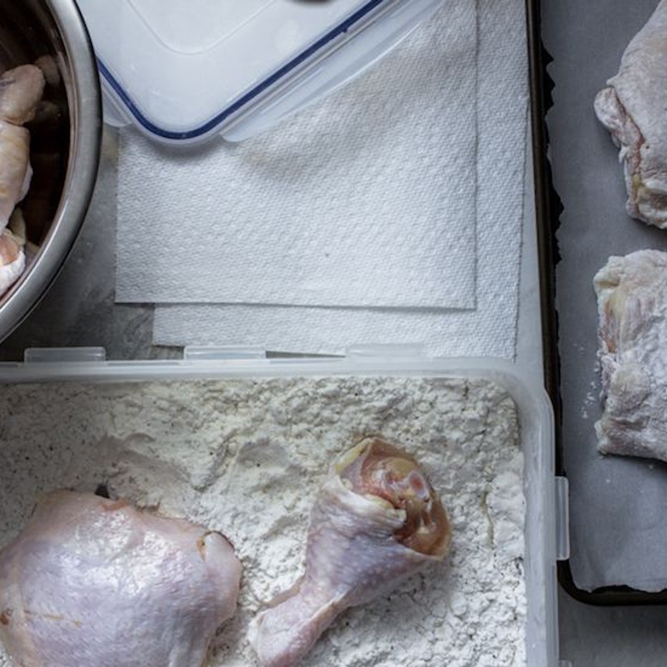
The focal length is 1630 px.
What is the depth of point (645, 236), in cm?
86.1
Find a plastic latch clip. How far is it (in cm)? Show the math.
Location: (561, 519)
Endpoints: (560, 476), (563, 560)
Size in pixels = √((563 − 560)² + (560 − 476)²) = 84 px
True size ≈ 4.1 cm
Distance from the camera = focal length × true size / size in pixels = 1630 × 4.1 / 84 = 79.6 cm
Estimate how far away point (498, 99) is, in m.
0.868
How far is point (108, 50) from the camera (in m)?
0.866
